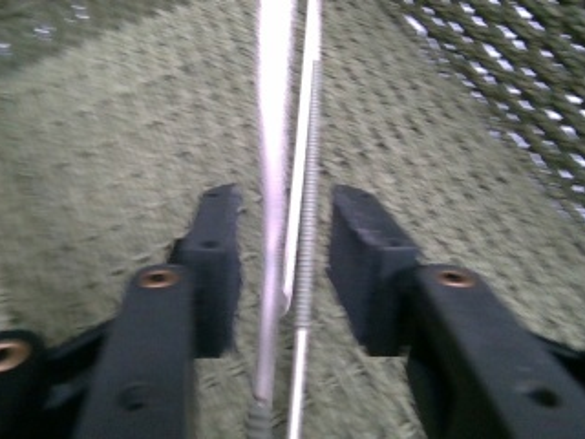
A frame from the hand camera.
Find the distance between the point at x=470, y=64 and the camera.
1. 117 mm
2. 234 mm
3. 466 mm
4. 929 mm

2

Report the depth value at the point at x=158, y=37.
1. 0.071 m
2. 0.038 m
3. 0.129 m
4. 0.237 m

4

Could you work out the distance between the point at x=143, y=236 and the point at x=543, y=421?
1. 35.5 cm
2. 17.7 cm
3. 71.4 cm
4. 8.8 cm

2

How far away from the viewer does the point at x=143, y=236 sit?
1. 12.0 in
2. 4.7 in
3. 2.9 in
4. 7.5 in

4

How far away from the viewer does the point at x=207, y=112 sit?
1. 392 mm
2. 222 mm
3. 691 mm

2

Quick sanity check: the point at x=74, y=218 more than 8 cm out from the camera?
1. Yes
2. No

1

